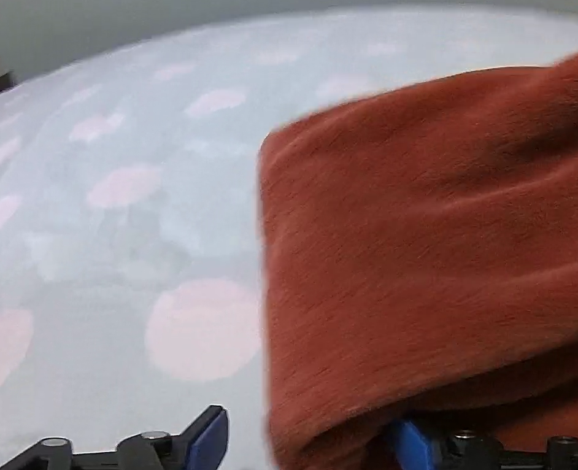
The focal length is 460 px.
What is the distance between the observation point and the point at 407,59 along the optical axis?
0.556 m

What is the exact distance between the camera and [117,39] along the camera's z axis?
1590mm

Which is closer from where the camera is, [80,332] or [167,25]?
[80,332]

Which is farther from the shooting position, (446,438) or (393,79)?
(393,79)

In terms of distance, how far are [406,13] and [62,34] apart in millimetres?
1401

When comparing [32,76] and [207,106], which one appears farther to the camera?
[32,76]

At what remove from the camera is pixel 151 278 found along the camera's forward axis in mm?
267

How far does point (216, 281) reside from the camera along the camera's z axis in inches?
10.09

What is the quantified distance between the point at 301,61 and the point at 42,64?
1.569 m

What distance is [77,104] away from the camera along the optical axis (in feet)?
1.943

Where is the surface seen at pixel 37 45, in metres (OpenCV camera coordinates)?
(-1.041, -0.825, 1.570)

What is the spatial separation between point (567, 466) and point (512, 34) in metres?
0.828

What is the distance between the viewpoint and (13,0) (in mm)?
1438

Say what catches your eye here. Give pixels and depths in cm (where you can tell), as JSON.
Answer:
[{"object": "bed", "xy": [113, 216], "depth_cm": 32.6}, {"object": "fleece", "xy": [493, 265]}]

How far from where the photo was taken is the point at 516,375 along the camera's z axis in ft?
0.399

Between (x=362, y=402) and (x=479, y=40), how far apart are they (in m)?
0.708

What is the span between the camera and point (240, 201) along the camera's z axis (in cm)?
31.4

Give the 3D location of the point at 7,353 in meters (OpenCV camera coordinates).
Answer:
(-0.172, 0.065, 0.230)
